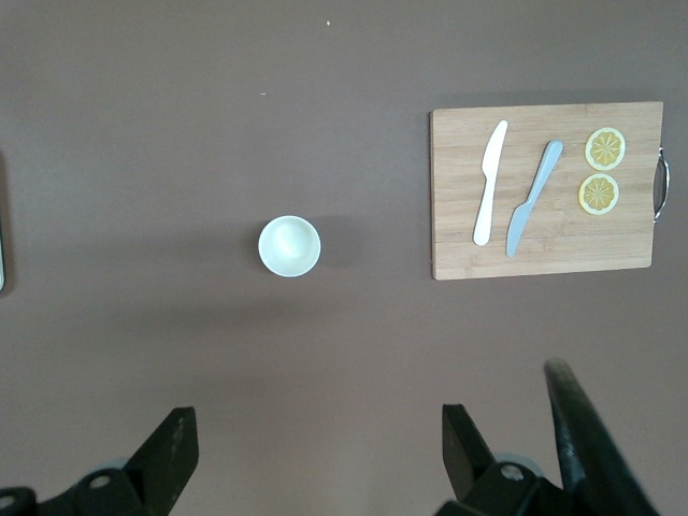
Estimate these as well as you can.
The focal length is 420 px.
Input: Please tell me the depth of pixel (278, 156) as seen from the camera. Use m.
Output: roughly 0.575 m
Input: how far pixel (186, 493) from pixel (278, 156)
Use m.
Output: roughly 0.537 m
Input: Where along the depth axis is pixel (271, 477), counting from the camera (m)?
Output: roughly 0.649 m
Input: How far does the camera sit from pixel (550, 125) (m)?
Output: roughly 0.575 m
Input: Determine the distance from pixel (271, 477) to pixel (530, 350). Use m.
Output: roughly 0.450 m
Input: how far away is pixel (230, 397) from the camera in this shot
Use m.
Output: roughly 0.625 m
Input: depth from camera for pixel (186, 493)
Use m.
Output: roughly 0.644 m
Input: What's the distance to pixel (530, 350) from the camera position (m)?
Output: roughly 0.639 m
